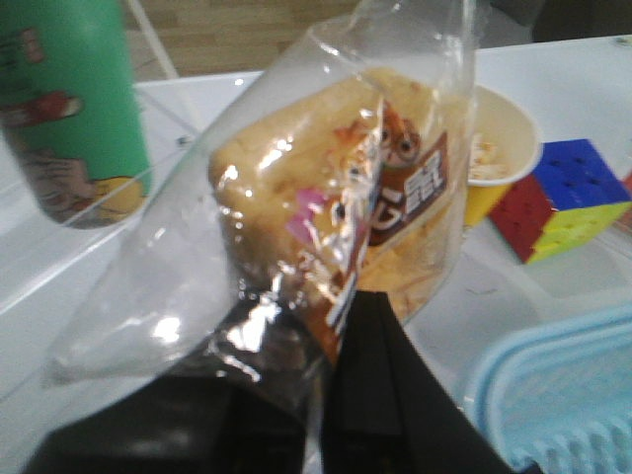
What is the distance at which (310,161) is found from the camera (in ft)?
0.340

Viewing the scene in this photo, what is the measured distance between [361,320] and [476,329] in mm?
420

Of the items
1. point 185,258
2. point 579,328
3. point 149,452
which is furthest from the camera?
point 579,328

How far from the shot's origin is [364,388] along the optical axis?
79 mm

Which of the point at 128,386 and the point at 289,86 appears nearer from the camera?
the point at 289,86

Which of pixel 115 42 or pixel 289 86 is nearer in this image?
pixel 289 86

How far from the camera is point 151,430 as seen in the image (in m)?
0.068

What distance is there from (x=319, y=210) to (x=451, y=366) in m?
0.406

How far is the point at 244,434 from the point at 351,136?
6.4cm

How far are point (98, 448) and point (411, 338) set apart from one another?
1.420ft

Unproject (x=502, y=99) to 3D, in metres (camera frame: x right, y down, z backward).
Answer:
(0.160, -0.100, -0.420)

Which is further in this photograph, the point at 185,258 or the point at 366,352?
the point at 185,258

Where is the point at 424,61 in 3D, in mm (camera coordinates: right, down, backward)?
(35, -51, -160)

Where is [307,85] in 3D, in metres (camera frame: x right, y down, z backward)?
(-0.003, -0.040, -0.150)

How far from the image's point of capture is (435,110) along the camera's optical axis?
0.431ft

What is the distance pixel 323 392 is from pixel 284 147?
5.2cm

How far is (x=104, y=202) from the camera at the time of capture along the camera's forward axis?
0.265m

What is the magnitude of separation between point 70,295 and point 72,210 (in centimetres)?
24.0

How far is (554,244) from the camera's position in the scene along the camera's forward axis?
0.512 metres

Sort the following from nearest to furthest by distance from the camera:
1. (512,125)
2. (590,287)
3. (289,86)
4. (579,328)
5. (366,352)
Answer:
(366,352), (289,86), (579,328), (512,125), (590,287)

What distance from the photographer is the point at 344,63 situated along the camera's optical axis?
156 millimetres

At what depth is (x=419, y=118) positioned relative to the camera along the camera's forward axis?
12.3cm

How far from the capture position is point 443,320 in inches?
19.08
